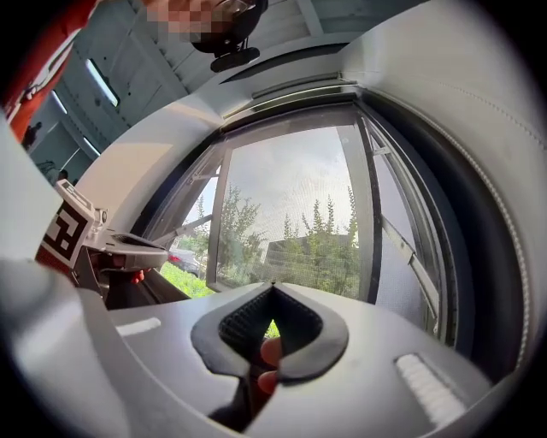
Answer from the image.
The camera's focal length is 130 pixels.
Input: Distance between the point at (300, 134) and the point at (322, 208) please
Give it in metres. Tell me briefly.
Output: roughly 0.355 m
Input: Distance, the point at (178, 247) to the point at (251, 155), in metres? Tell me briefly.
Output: approx 0.545 m
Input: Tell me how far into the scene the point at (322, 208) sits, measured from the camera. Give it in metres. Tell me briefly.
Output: Close to 0.444 m.
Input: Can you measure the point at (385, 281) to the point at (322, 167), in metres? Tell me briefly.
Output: ~0.440 m
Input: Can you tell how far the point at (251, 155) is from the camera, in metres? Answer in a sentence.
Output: That's 0.606 m.
